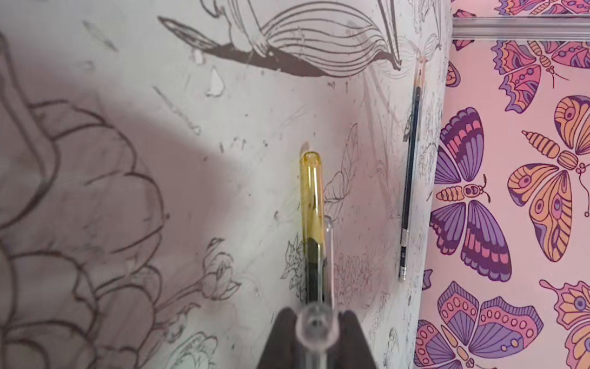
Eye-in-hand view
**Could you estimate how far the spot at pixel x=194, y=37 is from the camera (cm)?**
9.0cm

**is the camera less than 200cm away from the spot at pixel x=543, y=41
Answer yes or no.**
yes

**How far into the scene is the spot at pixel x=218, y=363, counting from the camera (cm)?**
12.7cm

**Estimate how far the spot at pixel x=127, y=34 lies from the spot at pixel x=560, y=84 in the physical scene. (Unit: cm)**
85.6cm

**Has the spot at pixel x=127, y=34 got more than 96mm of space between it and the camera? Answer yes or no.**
no

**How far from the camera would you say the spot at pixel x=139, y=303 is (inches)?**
3.6in

